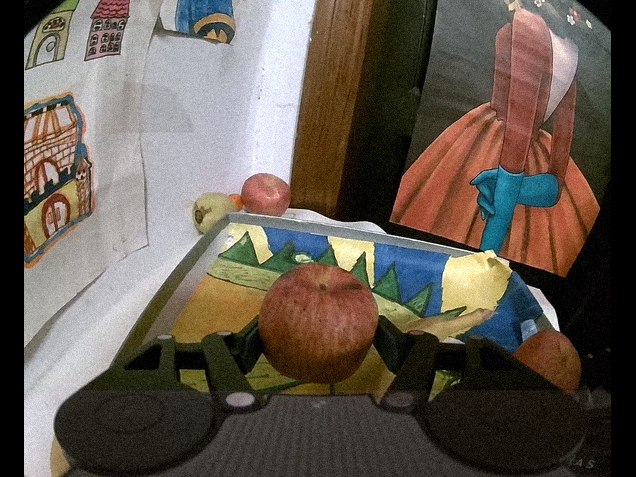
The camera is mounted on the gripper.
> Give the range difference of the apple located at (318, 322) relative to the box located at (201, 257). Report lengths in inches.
-5.2 in
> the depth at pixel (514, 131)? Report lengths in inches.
17.3 in
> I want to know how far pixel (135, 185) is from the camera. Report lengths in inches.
7.7 in
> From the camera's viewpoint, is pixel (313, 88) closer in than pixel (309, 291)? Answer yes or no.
no
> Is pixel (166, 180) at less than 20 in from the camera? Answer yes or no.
yes
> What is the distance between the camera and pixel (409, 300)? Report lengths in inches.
10.4 in
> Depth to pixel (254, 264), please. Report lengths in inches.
11.0 in
